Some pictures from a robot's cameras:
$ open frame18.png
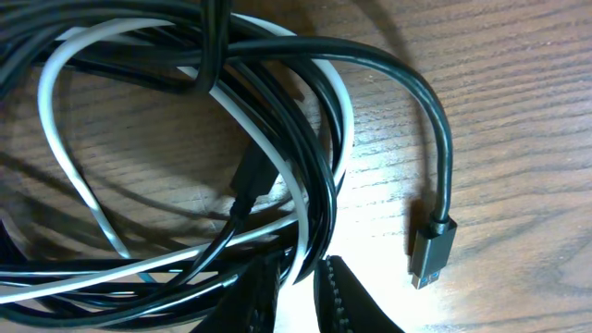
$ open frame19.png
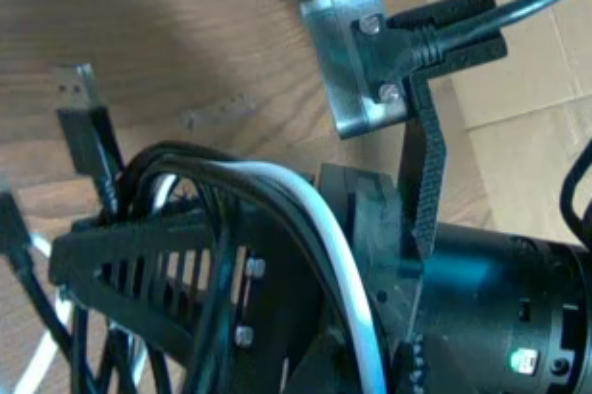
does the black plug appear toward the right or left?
Left
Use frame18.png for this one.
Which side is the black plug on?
Right
